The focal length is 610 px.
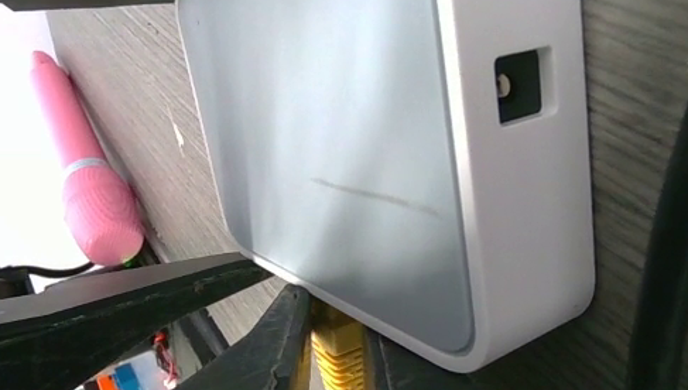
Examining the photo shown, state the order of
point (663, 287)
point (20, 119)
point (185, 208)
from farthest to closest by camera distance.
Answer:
1. point (20, 119)
2. point (185, 208)
3. point (663, 287)

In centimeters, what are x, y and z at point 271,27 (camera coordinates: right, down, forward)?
(-1.2, -2.9, 10.7)

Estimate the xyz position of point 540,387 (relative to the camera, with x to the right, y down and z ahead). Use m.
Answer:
(0.035, 0.035, 0.108)

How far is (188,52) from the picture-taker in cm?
15.1

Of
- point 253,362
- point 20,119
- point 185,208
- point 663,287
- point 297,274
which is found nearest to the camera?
point 663,287

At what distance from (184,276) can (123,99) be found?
23.0cm

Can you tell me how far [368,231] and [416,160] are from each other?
0.020 meters

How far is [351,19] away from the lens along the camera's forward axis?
86 millimetres

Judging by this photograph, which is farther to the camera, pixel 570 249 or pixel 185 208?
pixel 185 208

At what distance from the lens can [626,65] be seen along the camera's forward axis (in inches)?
3.06

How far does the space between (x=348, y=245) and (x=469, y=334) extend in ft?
0.099

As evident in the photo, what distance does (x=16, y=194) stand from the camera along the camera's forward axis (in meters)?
0.637

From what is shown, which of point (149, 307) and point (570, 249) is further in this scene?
point (149, 307)

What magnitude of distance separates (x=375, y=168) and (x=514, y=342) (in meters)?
0.032

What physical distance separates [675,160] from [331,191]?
0.055m

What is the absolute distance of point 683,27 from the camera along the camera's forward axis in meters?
0.071

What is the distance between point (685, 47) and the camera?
71mm

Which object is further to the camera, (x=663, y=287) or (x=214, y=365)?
(x=214, y=365)

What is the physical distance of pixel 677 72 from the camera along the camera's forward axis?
0.072 metres

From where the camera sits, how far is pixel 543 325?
0.085 metres

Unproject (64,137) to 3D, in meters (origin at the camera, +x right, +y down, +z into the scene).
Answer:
(-0.194, -0.039, 0.426)

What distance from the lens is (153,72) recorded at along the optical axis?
273 millimetres

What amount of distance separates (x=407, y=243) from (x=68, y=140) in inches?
15.39
